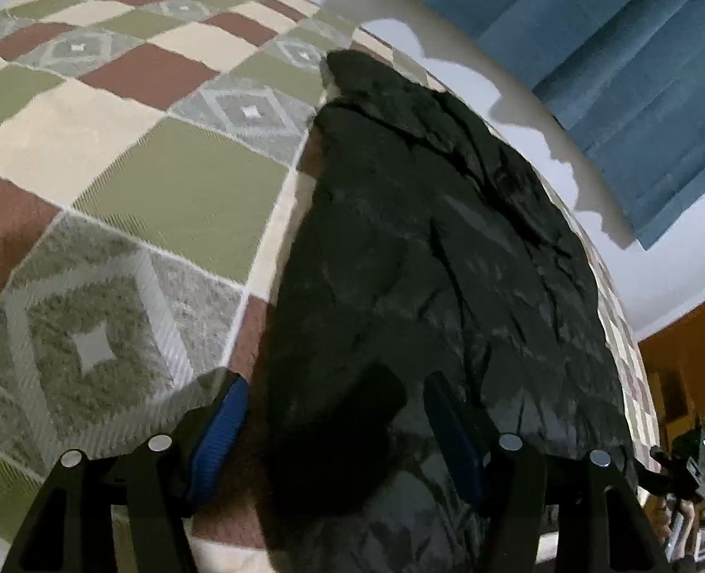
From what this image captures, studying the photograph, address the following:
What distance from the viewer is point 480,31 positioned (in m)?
0.577

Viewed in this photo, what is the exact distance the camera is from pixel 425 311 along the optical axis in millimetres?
174

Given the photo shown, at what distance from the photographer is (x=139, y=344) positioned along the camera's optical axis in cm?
10.4

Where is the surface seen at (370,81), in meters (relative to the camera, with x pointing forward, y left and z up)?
(0.327, -0.023, 0.236)

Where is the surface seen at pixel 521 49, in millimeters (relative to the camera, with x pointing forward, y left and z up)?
(608, -447, 615)

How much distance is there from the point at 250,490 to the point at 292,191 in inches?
6.73

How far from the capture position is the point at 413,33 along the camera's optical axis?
68.0 cm

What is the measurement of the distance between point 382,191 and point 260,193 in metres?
0.083

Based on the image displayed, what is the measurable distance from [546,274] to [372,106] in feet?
0.939

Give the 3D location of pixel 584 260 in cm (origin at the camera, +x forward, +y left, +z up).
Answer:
(49.4, -42.4, 4.9)

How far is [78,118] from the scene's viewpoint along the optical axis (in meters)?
0.134

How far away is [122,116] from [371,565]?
27.0 cm

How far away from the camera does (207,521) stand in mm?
83

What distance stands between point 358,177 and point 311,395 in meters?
0.149

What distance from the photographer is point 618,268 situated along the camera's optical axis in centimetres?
133.7

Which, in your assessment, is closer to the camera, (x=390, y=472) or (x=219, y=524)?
(x=219, y=524)

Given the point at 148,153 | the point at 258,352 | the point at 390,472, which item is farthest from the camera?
the point at 148,153

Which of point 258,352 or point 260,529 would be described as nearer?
point 260,529

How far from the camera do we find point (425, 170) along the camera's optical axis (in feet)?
0.984

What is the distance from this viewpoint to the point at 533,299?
10.72 inches

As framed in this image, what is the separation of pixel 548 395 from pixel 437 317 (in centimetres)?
11.1

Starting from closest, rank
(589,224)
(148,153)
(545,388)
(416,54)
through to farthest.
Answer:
(148,153) → (545,388) → (416,54) → (589,224)

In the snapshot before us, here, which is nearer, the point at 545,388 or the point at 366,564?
the point at 366,564
